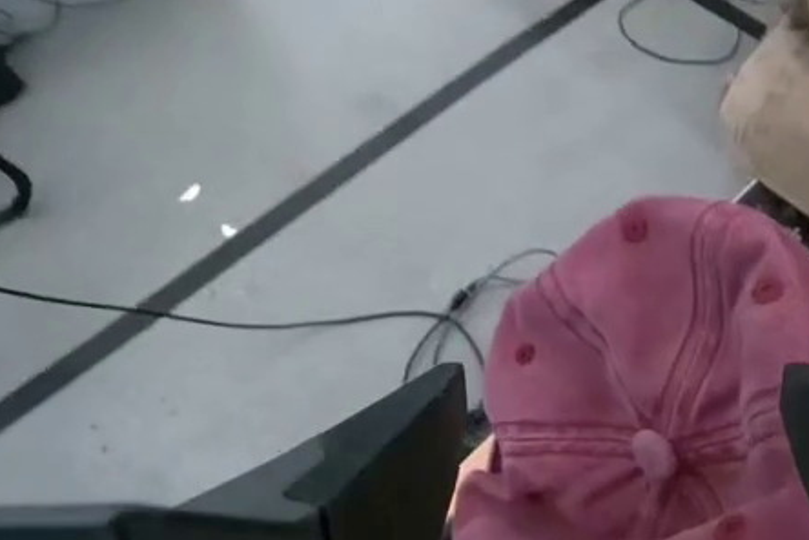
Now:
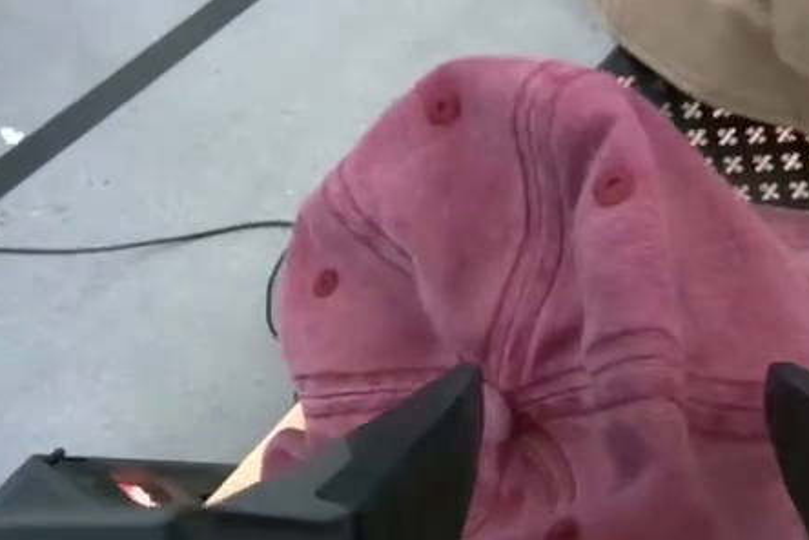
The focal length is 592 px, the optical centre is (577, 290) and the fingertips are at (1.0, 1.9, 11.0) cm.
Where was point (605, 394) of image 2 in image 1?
[759, 431]
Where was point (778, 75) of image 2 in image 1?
out of view
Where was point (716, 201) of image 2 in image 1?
out of view
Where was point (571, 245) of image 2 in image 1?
[730, 331]
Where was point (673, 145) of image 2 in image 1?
out of view
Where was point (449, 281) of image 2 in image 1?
[633, 355]
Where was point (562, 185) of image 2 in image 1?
[724, 289]
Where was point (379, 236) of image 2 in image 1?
[580, 319]
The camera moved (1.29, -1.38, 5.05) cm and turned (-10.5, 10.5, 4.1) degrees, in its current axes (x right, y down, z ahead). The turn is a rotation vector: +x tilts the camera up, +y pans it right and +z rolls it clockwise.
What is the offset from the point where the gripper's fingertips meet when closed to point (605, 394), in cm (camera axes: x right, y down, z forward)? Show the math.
In image 1: (759, 431)
Lens distortion: small
Corrected for the turn = (759, 431) rotated by (10.5, -10.5, -4.1) degrees = (647, 308)
Shift in y = 308 - 394 = -86 px
Pixels from centre = 308 - 290 = 18 px
Depth = (focal length * move down - pixels from centre * move ahead) / shift = (592 * (-1.38) - 18 * 5.05) / (-86) = (-816.96 - 90.9) / (-86) = -907.86 / (-86) = 10.6 cm
Right of the camera = (x - centre x) * depth / focal length = (605 - 577) * 10.6 / 592 = 0.5 cm
Down from the camera = (y - centre y) * depth / focal length = (394 - 290) * 10.6 / 592 = 1.9 cm
Offset = (right, down, depth) - fingertips = (0.5, 1.9, 10.6) - (1.0, 1.9, 11.0) = (-0.5, 0.0, -0.4) cm
Would closing now pinch that exact spot? yes
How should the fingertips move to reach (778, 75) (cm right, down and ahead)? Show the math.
In image 1: out of view, so can't triangulate
Depth by eye: about 17.8 cm
Right of the camera = (x - centre x) * depth / focal length = (778 - 577) * 17.8 / 592 = 6.0 cm
Down from the camera = (y - centre y) * depth / focal length = (75 - 290) * 17.8 / 592 = -6.5 cm
Offset = (right, down, depth) - fingertips = (6.0, -6.5, 17.8) - (1.0, 1.9, 11.0) = (5.0, -8.4, 6.8) cm
Would closing now pinch that exact spot? no
